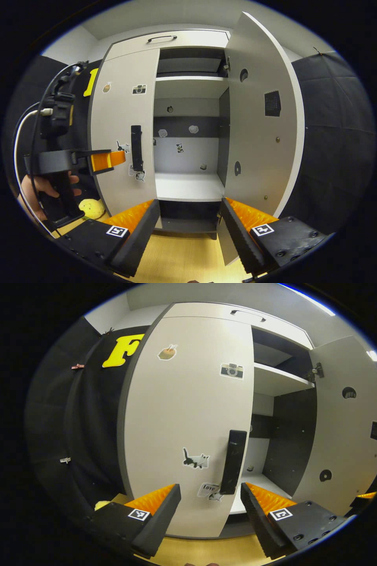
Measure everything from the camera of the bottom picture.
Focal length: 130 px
Range to the handle at pixel (233, 461)? Report lengths in cm. Reply in plain English. The camera is 19.5cm from the handle at pixel (233, 461).
If I'm looking through this camera, how far away is the point at (121, 438)? Report lengths in cm. Reply in plain English. The point at (121, 438) sits about 24.3cm away.
Tell me the distance between the camera and the point at (250, 440). Report lengths in cm. Reply in plain English. About 52.0cm.
Looking at this photo, what's the depth of the point at (221, 352)? Report lengths in cm. Reply in plain English. Looks like 22.3cm.
Tell me the distance between the camera and the point at (149, 344). Report lengths in cm. Reply in plain English. Close to 23.1cm.
Tell which is farther away: the point at (146, 404) or the point at (292, 466). Reply in plain English. The point at (292, 466) sits farther back.
